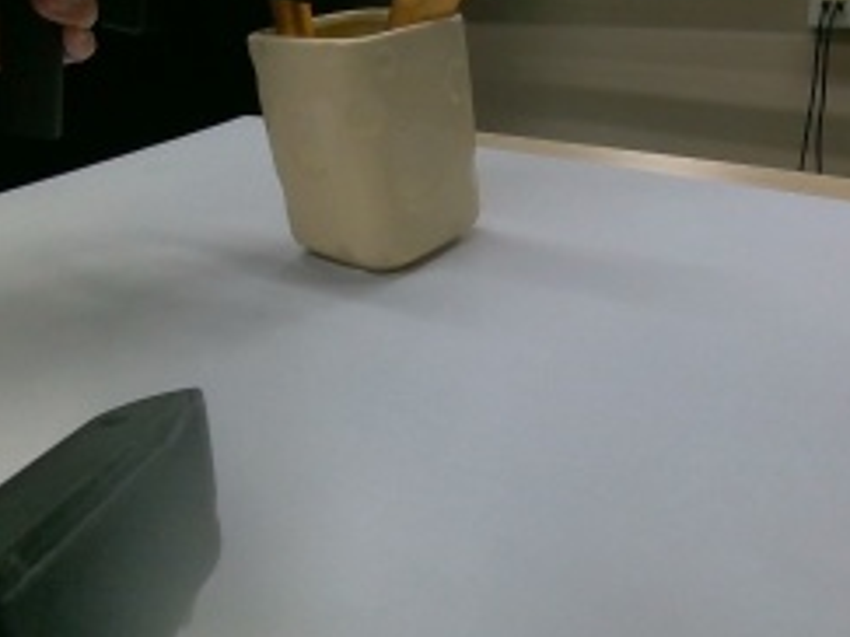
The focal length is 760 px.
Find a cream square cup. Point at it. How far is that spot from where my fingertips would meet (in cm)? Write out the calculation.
Where the fingertips would meet: pixel (573, 407), depth ≈ 11.2 cm
Cream square cup: pixel (362, 85), depth ≈ 31.9 cm
Forward = object depth − fingertip depth = 31.9 − 11.2 = 20.7 cm
Right of the fingertips ≈ -7.2 cm
Down from the fingertips ≈ -12.3 cm
Distance = √(forward² + right² + down²) = √(20.7² + (-7.2)² + (-12.3)²) = 25.1 cm
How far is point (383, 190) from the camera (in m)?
0.346
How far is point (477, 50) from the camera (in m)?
1.705
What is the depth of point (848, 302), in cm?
31.3
